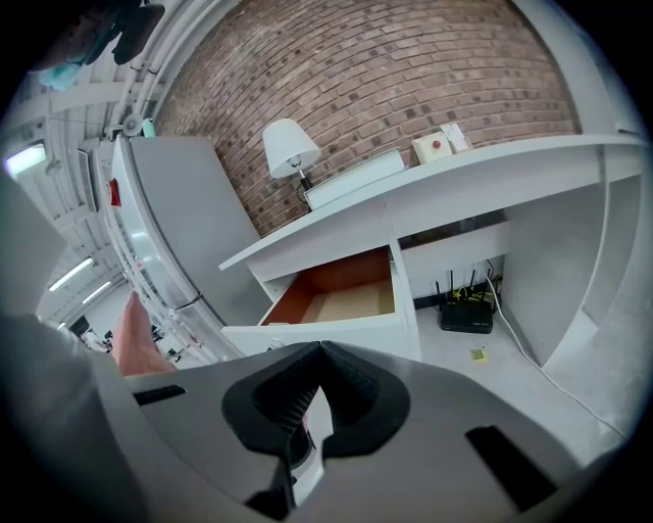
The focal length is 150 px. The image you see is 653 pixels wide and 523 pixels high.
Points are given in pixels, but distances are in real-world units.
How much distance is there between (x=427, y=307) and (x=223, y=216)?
1.138m

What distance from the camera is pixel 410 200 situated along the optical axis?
0.175 meters

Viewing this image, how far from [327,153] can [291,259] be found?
56.9cm

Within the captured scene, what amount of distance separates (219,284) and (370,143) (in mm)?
844

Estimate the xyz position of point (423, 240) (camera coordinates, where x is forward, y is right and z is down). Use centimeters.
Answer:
(55.8, 39.4, -9.0)

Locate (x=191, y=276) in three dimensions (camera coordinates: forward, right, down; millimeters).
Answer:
(460, -497, 49)

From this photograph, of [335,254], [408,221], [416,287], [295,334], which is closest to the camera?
[295,334]

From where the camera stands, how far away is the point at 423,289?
27.18 inches

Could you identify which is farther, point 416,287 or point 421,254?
point 416,287

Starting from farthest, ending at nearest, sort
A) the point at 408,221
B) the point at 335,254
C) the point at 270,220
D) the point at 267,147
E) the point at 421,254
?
the point at 270,220, the point at 421,254, the point at 267,147, the point at 335,254, the point at 408,221

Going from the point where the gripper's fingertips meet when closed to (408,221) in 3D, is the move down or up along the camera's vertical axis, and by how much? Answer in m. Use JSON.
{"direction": "up", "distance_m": 0.109}

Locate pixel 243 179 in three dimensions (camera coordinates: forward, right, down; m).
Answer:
(0.749, -0.469, -0.474)

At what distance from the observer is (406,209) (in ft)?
0.599

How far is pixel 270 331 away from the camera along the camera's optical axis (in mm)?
176

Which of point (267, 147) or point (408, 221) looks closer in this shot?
point (408, 221)

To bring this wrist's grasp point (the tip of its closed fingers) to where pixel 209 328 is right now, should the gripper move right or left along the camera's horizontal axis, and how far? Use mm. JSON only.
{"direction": "left", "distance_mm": 440}

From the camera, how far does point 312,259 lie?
0.262 metres

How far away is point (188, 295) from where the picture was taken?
1.406 ft

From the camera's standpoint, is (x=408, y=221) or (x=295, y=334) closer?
(x=295, y=334)

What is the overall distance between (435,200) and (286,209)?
0.730 metres

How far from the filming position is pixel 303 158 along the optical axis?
19.40 inches

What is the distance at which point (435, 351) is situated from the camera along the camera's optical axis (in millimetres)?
514

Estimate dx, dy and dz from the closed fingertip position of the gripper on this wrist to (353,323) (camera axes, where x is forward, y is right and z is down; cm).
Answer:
(3.2, 3.3, 0.4)

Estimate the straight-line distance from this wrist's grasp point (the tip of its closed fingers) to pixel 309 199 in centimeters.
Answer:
20.6

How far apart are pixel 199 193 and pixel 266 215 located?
36.4 centimetres

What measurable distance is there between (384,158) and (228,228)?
0.729 m

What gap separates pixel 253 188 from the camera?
761mm
